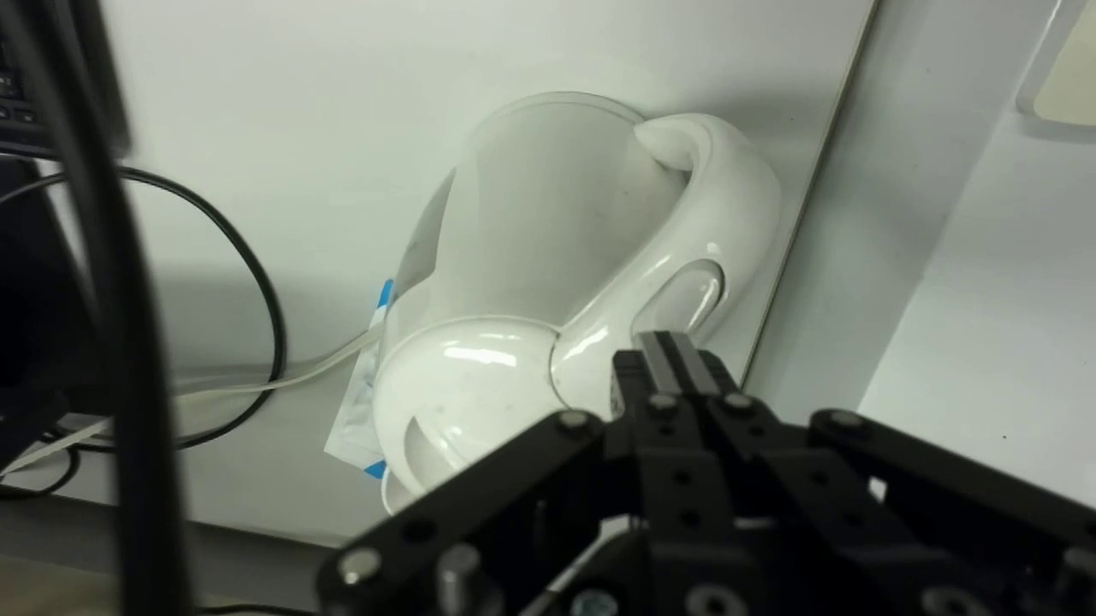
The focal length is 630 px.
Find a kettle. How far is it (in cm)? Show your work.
Pixel: (592, 238)
Edge pixels: (374, 419), (722, 121)
Size in pixels = sqrt((722 - 374)**2 + (419 - 121)**2) = 458 px
Actual size ~ 16.8 cm
Distance = focal length * actual size / size in pixels = 630 * 16.8 / 458 = 23.1 cm
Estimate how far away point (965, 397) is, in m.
0.287
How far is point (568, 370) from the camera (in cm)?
20.0
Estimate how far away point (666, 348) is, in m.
0.158
